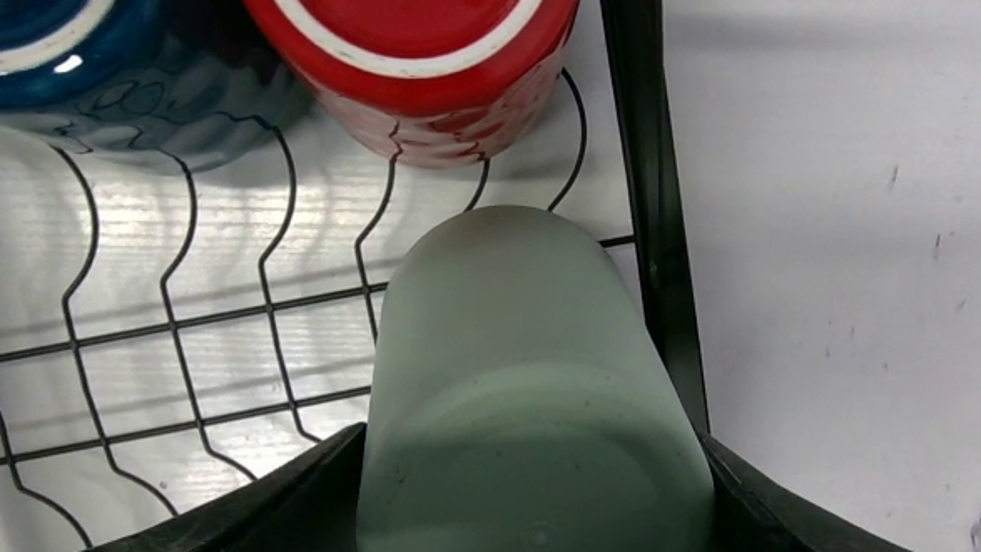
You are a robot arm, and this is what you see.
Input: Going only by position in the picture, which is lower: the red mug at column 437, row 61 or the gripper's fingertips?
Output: The gripper's fingertips.
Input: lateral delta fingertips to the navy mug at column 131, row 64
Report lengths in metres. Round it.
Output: 0.09 m to the left.
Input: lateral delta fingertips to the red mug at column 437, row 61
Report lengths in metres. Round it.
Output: 0.02 m to the left.
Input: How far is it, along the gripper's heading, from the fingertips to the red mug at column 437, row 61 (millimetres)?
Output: Around 66 mm.
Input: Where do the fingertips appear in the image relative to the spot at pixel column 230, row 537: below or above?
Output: Above.
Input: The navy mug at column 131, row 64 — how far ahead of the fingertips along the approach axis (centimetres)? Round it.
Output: Around 7 cm.
